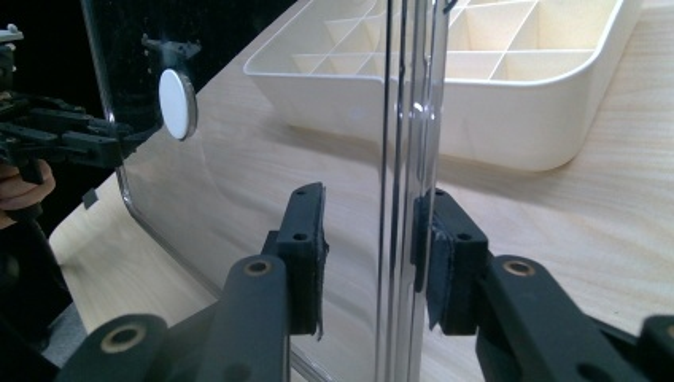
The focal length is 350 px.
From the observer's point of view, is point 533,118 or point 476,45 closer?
point 533,118

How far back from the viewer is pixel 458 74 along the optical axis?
0.266 metres

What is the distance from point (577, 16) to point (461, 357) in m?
0.249

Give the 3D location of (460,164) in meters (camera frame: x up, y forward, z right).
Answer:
(0.019, 0.251, 0.090)

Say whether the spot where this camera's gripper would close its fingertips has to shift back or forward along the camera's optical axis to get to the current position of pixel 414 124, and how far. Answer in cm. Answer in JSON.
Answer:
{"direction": "back", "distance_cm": 4.3}

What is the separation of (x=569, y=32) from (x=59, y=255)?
23.16 inches

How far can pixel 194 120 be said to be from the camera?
0.224 m

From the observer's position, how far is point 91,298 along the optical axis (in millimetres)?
346

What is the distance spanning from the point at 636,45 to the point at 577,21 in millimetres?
47

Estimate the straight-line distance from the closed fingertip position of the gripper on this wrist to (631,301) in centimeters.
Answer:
14.4

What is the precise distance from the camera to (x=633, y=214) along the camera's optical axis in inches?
7.19

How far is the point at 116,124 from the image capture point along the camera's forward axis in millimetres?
284

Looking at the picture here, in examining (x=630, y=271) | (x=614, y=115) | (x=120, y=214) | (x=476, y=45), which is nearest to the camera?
(x=630, y=271)

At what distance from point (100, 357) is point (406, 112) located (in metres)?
0.066

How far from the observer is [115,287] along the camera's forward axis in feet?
1.117

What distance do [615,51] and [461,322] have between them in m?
0.228

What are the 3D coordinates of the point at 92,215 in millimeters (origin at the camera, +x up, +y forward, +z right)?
(-34, 463, -329)

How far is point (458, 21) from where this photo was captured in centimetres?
28.8

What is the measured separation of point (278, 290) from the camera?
62mm

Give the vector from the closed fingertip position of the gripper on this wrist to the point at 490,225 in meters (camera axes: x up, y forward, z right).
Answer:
(-0.015, 0.100, 0.086)

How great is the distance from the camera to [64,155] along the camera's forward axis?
27.1cm

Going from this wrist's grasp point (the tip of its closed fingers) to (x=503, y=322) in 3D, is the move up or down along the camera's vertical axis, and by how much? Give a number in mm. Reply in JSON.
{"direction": "down", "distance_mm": 17}

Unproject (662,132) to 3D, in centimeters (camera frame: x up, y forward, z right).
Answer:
(3.4, 20.3, 19.3)

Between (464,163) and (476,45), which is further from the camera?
(476,45)

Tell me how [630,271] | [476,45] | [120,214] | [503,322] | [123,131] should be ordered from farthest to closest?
[120,214] → [476,45] → [123,131] → [630,271] → [503,322]

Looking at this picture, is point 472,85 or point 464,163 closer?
point 472,85

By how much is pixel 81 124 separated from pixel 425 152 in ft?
1.063
